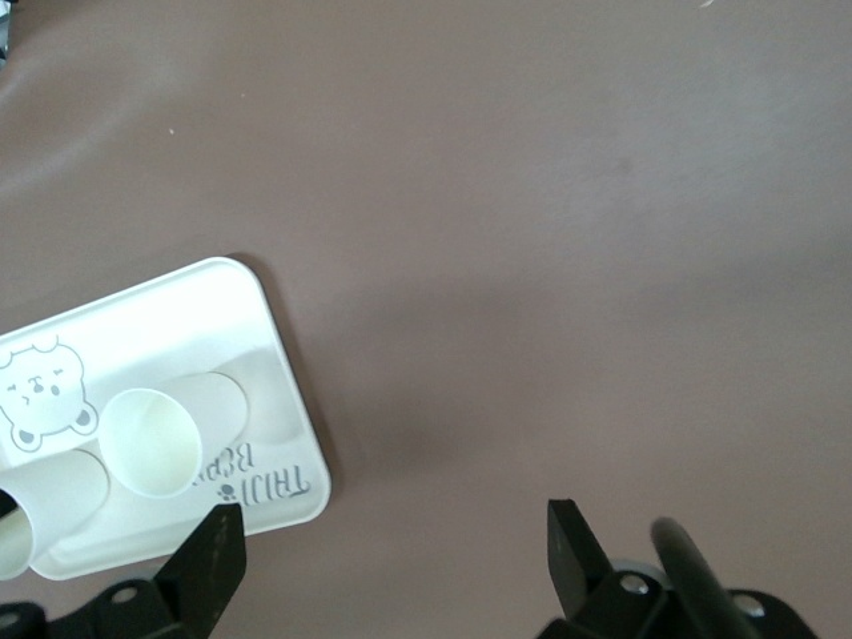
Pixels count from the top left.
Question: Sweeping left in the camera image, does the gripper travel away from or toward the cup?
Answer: Toward

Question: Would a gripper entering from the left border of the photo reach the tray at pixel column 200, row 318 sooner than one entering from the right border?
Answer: Yes

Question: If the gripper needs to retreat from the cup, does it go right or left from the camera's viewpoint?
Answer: Right

